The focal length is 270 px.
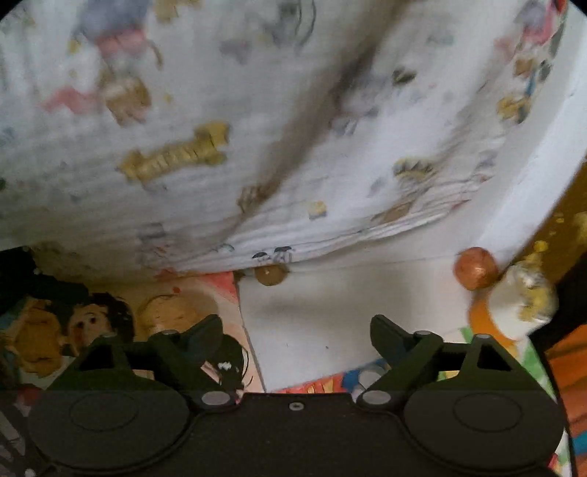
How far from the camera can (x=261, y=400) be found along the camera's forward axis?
0.056 meters

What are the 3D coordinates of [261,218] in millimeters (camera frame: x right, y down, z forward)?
(-27, -27, 212)

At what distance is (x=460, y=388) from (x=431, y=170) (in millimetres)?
182

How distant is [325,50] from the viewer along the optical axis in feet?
0.378

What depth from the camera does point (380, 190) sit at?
7.89 inches

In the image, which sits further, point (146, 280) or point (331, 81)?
point (146, 280)

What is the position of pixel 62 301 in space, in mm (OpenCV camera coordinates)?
(-244, 50, 207)

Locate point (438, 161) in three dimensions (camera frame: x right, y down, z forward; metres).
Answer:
(0.111, -0.072, 0.186)

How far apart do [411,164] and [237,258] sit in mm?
161

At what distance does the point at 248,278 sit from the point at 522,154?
1.235 feet

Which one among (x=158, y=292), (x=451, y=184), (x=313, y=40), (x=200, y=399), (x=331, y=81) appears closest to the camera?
(x=200, y=399)

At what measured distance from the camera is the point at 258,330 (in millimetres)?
253

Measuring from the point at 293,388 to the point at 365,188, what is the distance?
0.583 ft

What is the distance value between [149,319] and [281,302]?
132 mm

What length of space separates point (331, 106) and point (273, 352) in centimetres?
20.7

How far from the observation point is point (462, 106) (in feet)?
0.503

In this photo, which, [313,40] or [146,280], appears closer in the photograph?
[313,40]

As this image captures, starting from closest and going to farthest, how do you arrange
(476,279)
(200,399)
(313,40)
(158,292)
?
1. (200,399)
2. (313,40)
3. (158,292)
4. (476,279)

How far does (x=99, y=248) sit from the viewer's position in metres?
0.177

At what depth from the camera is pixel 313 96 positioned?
0.140m

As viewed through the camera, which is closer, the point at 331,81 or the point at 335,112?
the point at 331,81

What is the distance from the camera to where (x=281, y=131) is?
151 millimetres

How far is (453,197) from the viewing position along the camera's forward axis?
0.773ft
